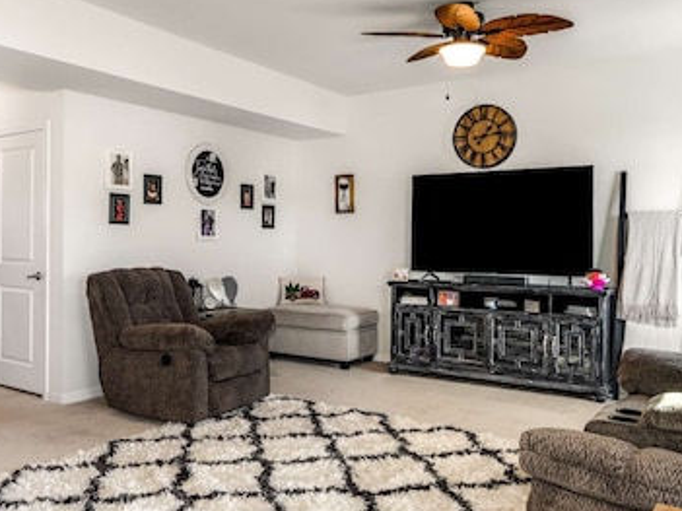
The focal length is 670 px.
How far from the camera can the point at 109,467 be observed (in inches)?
130

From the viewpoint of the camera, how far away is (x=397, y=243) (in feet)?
21.2

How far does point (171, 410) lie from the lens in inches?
161

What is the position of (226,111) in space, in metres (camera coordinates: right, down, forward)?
(-0.94, -1.17, 5.39)

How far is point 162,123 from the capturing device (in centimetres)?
537

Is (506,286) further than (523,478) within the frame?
Yes

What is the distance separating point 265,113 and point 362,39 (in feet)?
3.80

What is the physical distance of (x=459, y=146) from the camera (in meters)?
6.09

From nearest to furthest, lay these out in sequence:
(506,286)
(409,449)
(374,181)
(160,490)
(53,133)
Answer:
1. (160,490)
2. (409,449)
3. (53,133)
4. (506,286)
5. (374,181)

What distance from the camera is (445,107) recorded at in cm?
615

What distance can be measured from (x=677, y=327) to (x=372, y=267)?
8.70ft

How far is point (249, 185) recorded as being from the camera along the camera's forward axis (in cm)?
638

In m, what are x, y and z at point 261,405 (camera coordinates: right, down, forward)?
(-0.56, 1.03, 4.57)

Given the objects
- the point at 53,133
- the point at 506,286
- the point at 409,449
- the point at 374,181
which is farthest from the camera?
the point at 374,181

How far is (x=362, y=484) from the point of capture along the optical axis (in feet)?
10.4

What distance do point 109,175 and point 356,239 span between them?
2644 millimetres

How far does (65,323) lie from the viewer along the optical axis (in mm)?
4598

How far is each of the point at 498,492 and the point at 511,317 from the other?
2.41 meters

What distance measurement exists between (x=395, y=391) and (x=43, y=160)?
3129 millimetres

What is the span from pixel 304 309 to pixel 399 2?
2.99 meters

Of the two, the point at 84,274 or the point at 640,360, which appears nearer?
the point at 640,360

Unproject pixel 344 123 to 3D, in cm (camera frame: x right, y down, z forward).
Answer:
(2, -131, 664)

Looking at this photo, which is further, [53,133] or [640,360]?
[53,133]
